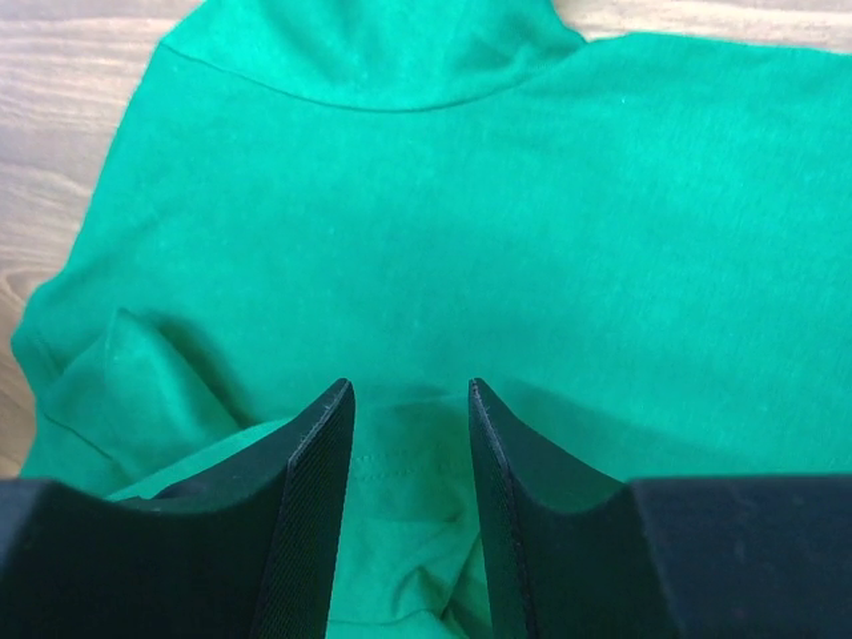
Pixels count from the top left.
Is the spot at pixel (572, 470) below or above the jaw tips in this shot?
below
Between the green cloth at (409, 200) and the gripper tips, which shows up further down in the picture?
the gripper tips
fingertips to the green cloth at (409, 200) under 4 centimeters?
no
